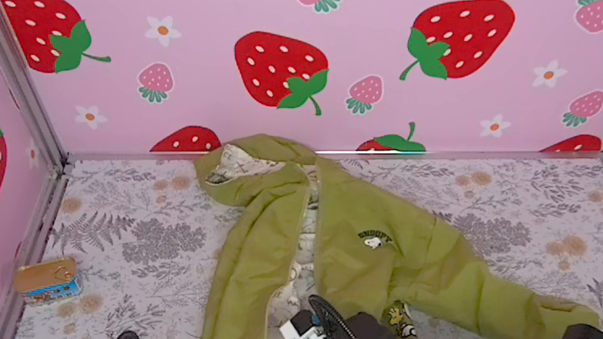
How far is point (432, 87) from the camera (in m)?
1.153
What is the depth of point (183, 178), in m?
1.211
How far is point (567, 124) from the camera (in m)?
1.224
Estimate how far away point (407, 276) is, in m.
0.998
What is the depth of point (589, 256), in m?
1.084
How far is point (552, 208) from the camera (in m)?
1.157
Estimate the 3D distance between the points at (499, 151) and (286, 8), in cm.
57.0
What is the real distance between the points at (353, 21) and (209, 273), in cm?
51.5
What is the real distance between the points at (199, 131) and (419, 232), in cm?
51.3
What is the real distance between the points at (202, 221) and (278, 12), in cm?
40.9
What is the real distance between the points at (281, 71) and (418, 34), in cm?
26.1
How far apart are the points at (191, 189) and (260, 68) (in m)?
0.282
